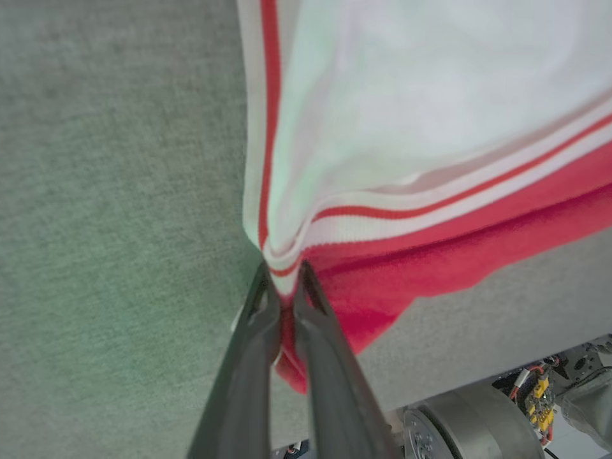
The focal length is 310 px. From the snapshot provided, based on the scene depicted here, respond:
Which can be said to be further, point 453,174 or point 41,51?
point 453,174

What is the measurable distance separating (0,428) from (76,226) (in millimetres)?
101

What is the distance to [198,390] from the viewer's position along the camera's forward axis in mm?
126

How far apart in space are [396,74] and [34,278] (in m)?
0.124

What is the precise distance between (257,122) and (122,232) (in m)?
0.053

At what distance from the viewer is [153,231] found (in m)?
0.093

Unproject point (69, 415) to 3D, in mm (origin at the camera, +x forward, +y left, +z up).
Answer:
(118, 95, -75)

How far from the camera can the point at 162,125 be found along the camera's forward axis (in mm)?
81

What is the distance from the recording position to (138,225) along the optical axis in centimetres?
9.1

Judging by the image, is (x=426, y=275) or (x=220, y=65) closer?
(x=220, y=65)

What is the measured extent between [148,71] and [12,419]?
14.3cm

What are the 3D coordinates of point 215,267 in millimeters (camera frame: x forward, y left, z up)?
(102, 30, -12)

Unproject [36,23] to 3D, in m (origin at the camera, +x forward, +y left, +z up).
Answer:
(0.067, 0.065, 0.050)

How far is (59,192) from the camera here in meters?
0.084

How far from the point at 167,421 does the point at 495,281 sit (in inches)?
6.08

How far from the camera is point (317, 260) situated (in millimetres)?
106

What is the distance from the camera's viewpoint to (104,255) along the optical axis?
9.3 cm

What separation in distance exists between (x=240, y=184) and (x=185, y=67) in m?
0.034

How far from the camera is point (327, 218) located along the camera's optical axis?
0.322ft

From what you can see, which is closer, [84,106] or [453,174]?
[84,106]

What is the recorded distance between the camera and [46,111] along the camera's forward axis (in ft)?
0.246
